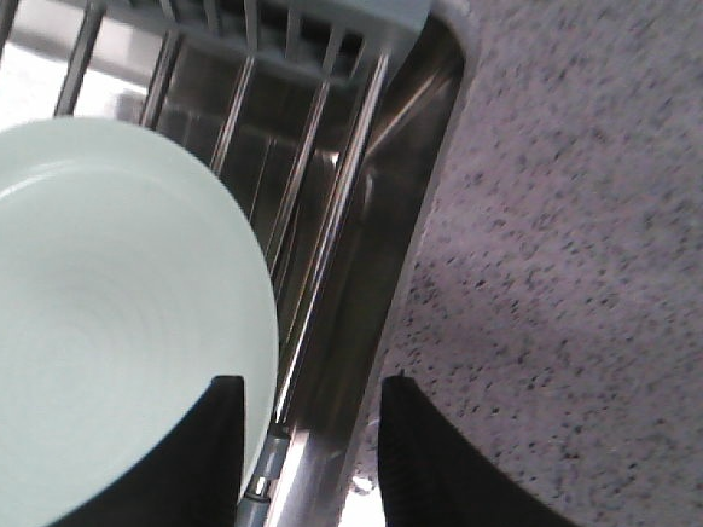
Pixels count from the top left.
### What lateral correction lines the TCP up with the plate at (100, 284)? No need to be exact. Reply in plain English.
That's 82mm left.

### What advance is still needed to bring the fingertips level with the plate at (100, 284)? No need to be exact. Reply in plain English.
The plate at (100, 284) is 113mm ahead.

